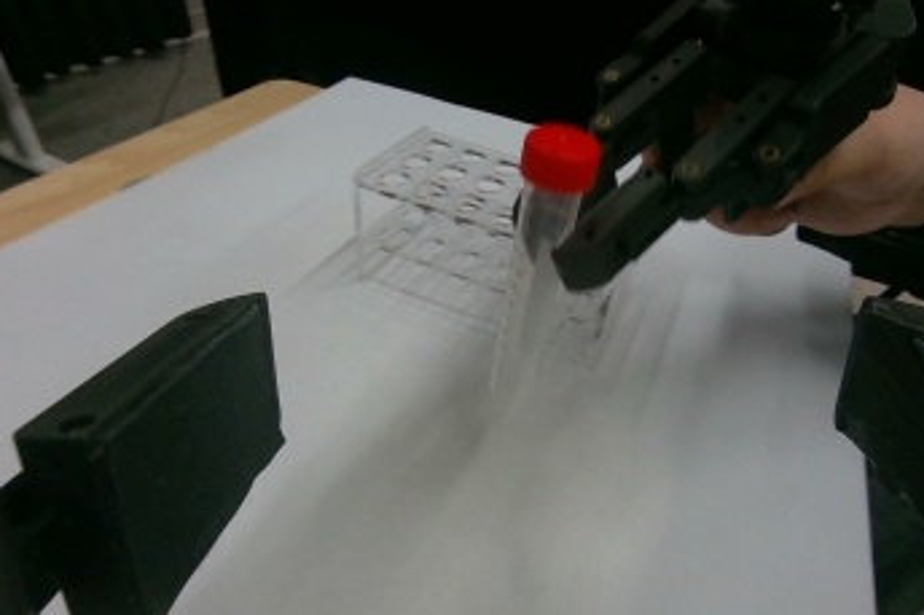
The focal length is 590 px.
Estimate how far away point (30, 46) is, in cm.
183.9
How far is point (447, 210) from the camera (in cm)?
31.0
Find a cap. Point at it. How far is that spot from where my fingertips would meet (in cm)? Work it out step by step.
Where the fingertips would meet: at (554, 306), depth ≈ 11.2 cm
Cap: at (560, 165), depth ≈ 15.2 cm
Ahead = object depth − fingertip depth = 15.2 − 11.2 = 4.0 cm
Right of the fingertips ≈ 0.5 cm
Down from the fingertips ≈ -3.6 cm
Total distance = √(ahead² + right² + down²) = √(4.0² + 0.5² + (-3.6)²) = 5.4 cm
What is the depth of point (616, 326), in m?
0.354
